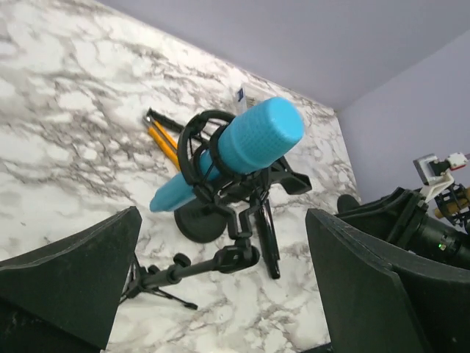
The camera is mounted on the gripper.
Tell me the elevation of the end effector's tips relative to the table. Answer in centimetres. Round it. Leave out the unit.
34

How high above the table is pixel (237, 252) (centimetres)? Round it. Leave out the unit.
29

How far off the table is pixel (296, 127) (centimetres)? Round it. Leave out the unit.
36

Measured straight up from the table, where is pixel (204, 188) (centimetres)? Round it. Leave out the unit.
28

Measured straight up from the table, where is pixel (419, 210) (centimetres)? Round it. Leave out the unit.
32

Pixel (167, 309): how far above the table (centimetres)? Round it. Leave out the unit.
0

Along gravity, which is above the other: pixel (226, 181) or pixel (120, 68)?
pixel (226, 181)

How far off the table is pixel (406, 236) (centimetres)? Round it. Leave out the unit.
29

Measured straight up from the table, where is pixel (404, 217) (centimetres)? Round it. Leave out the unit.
31

